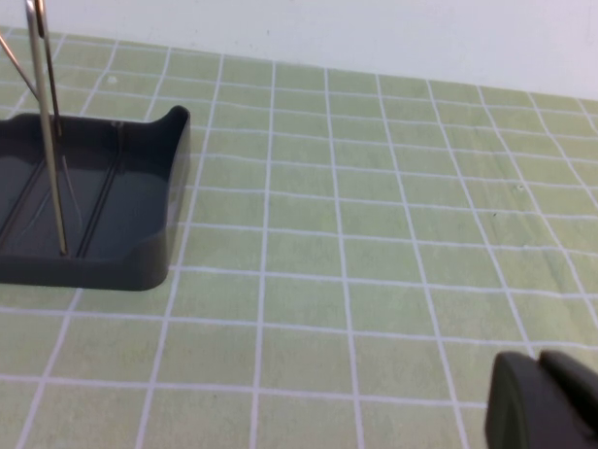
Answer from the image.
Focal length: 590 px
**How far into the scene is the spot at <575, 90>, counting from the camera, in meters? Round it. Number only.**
0.58

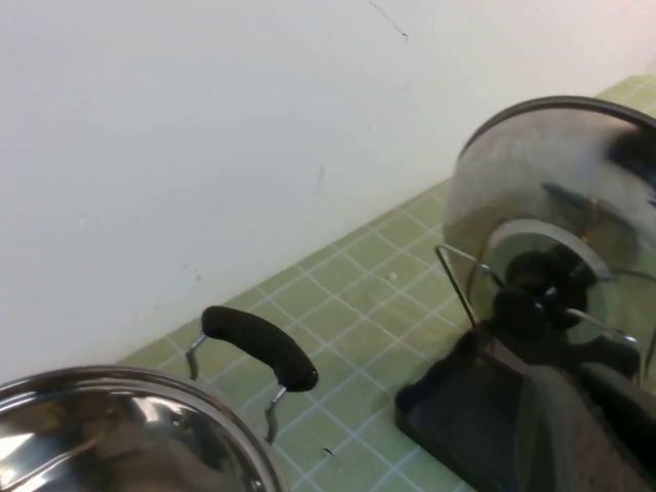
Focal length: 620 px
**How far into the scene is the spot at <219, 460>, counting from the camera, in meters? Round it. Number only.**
0.36

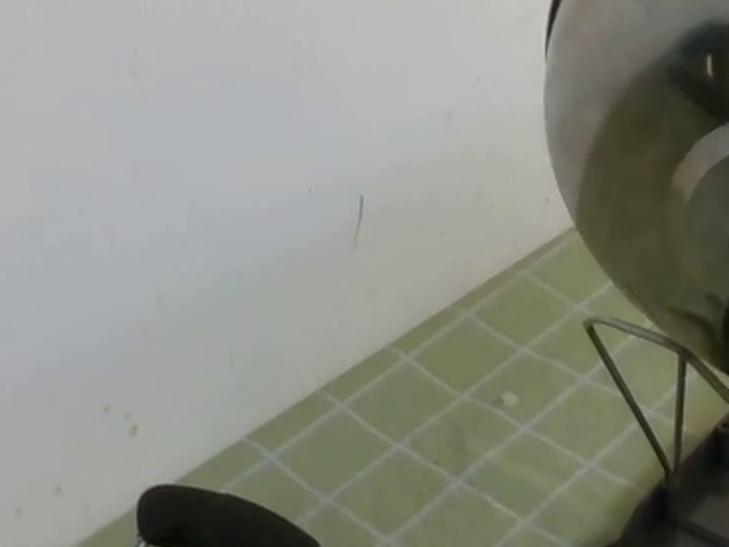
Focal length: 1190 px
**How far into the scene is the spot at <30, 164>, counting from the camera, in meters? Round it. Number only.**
0.48

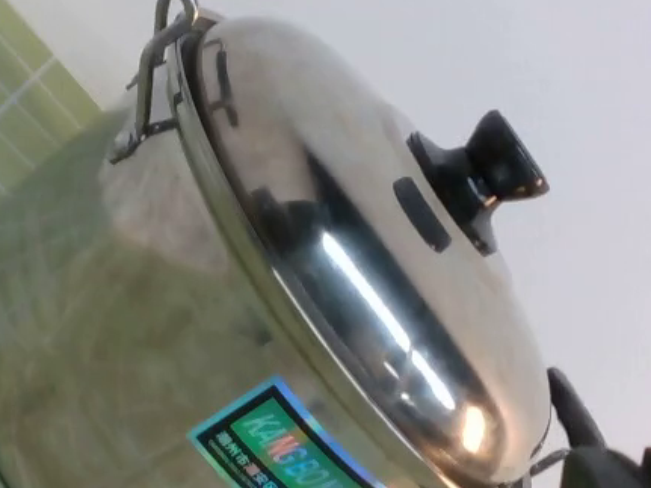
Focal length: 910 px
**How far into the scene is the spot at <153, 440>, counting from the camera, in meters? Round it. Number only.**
0.30

